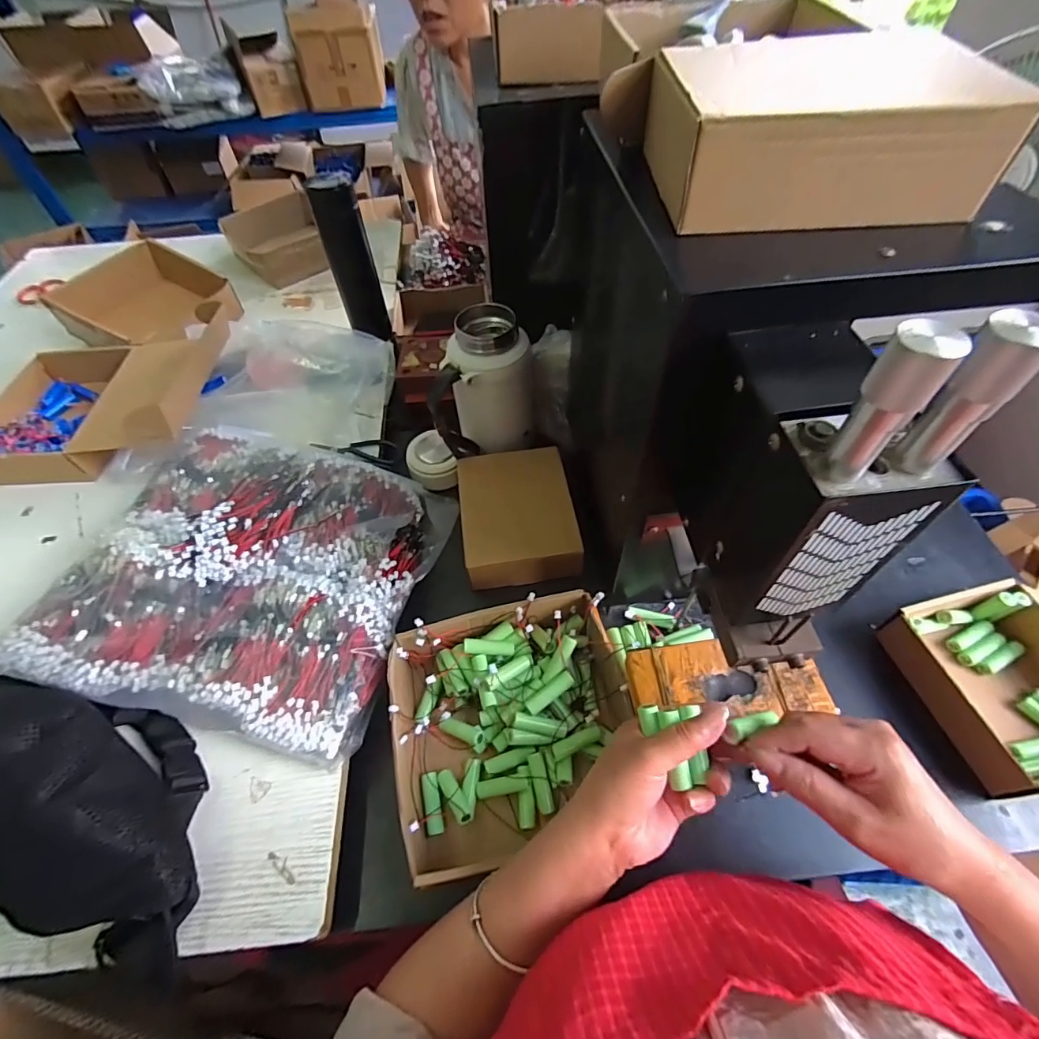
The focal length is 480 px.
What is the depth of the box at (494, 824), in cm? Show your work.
Edges: (445, 619), (500, 866)
Real span ≈ 23.2 cm
Span in the image = √((500 − 445)² + (866 − 619)²) = 253 px
Distance = focal length × real span ÷ span in the image = 480 × 23.2 ÷ 253 = 44.0 cm
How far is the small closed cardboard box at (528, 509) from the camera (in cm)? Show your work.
Edges: (508, 451), (526, 586)
Real span ≈ 16.0 cm
Span in the image = √((526 − 508)² + (586 − 451)²) = 136 px
Distance = focal length × real span ÷ span in the image = 480 × 16.0 ÷ 136 = 56.5 cm
